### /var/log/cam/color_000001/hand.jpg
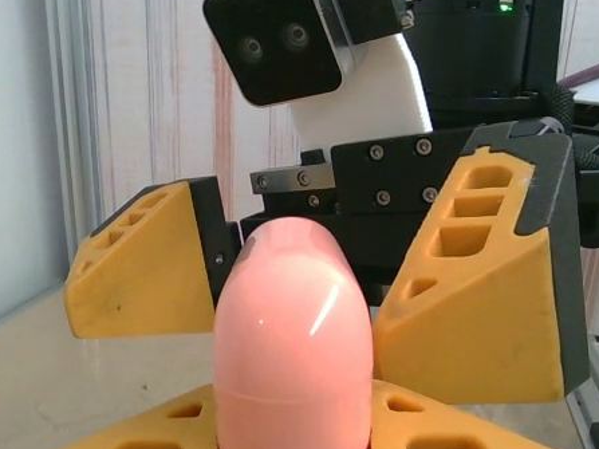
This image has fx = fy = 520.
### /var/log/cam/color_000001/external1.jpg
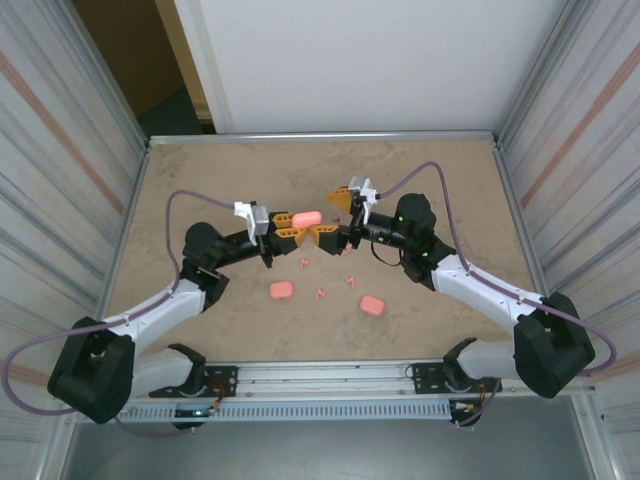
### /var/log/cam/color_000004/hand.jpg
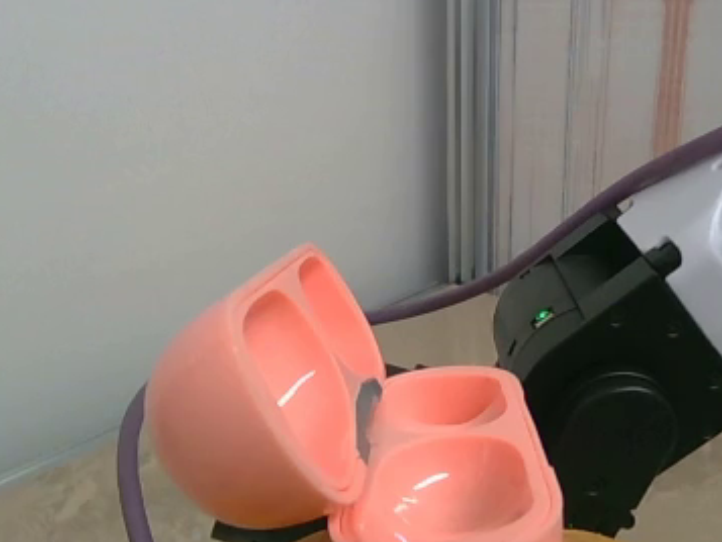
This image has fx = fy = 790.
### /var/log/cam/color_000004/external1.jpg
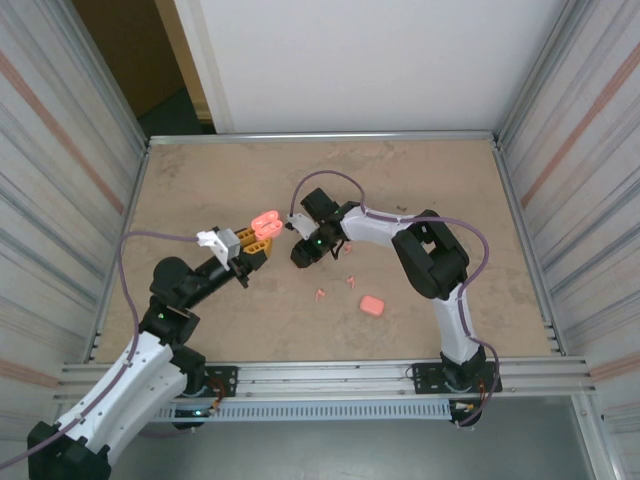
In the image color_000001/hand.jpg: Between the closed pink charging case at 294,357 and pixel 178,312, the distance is 13.2 centimetres.
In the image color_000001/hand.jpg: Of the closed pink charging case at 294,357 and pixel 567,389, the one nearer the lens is the closed pink charging case at 294,357.
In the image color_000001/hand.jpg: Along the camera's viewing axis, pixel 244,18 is 16.2 centimetres out.
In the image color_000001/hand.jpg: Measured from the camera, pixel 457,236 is 10.7 centimetres away.
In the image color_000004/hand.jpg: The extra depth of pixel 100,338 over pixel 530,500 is 69.5 centimetres.
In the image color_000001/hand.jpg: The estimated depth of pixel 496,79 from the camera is 22.4 centimetres.
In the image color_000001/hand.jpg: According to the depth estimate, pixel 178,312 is 18.4 centimetres from the camera.
